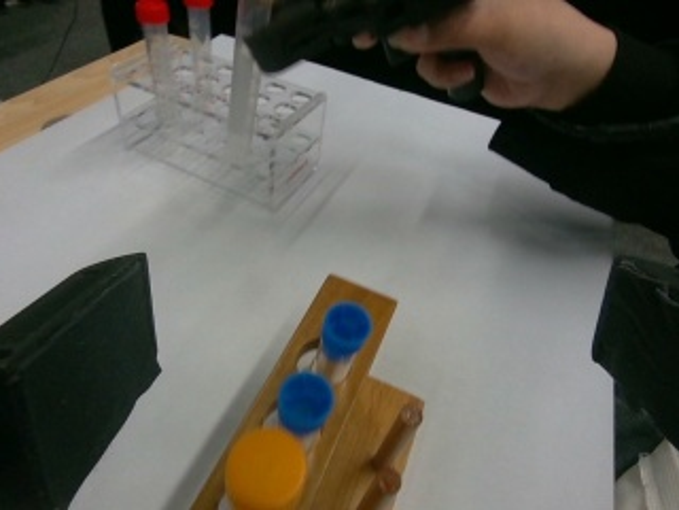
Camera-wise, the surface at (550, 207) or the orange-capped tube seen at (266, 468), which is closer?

orange-capped tube seen at (266, 468)

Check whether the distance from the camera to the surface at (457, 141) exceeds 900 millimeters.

nope

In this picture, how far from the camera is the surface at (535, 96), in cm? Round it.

29

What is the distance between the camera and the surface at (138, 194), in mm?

368

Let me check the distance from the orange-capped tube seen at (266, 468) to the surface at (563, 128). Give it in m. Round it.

0.30

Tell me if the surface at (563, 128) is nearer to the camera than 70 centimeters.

yep

